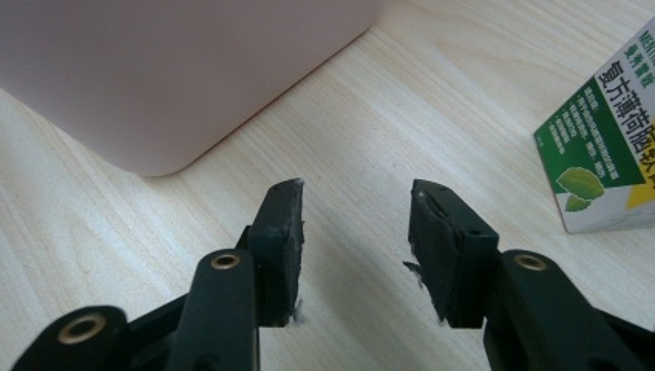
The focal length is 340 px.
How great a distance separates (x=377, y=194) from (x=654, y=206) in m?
0.09

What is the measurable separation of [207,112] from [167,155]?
0.073ft

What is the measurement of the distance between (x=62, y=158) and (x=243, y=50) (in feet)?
0.31

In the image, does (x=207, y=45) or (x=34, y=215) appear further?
(x=34, y=215)

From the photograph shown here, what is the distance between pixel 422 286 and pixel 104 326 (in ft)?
0.33

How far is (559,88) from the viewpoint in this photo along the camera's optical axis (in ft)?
0.51

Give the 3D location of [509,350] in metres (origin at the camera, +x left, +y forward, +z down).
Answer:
(-0.035, 0.064, 0.032)

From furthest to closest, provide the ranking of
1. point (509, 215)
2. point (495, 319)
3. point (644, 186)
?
point (509, 215)
point (644, 186)
point (495, 319)

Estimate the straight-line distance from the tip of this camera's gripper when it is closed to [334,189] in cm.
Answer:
2.5

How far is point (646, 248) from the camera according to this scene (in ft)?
0.42

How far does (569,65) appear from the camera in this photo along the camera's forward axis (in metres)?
0.16

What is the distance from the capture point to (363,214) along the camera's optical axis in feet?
0.43

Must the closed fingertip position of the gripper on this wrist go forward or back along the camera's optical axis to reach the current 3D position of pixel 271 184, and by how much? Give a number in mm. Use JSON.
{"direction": "forward", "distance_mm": 25}

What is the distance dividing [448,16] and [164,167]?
15.6 cm

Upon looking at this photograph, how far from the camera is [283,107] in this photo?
0.15m

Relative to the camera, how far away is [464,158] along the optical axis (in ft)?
0.46

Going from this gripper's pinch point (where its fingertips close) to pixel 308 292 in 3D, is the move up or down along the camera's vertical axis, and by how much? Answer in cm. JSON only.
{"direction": "down", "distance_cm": 3.2}

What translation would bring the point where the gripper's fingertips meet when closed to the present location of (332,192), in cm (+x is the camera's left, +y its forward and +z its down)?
(0.6, 2.3, -0.4)

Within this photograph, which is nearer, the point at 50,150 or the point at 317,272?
the point at 317,272

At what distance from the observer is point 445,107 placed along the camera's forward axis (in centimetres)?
15.2

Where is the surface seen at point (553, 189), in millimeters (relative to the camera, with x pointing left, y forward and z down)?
(-92, 135, 2)

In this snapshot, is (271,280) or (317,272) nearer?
(271,280)

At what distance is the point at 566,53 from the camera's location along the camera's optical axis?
164 millimetres

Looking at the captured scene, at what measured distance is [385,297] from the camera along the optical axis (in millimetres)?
120

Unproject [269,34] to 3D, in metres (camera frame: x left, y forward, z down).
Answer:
(0.021, 0.121, -0.054)

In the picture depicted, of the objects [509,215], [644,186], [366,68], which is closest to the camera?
[644,186]
